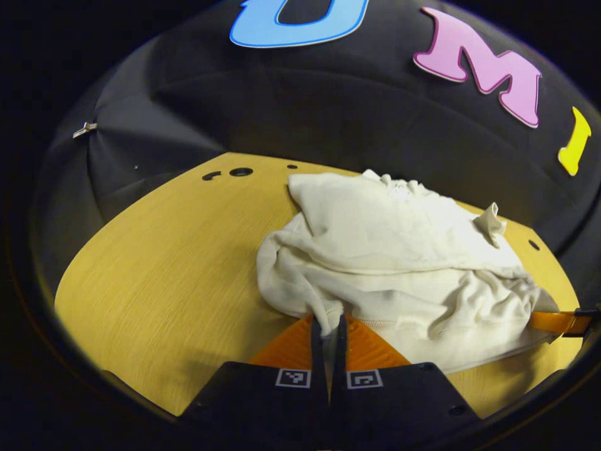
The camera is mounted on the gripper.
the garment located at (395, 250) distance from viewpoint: 8.8 in
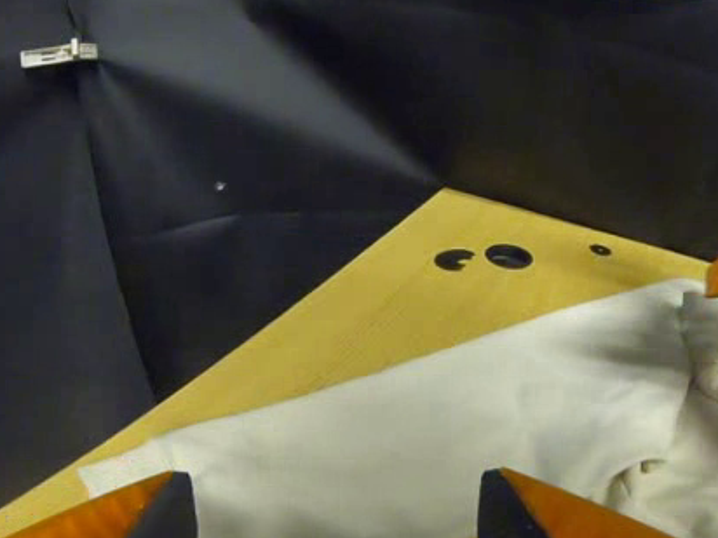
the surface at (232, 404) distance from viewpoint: 16.5 in
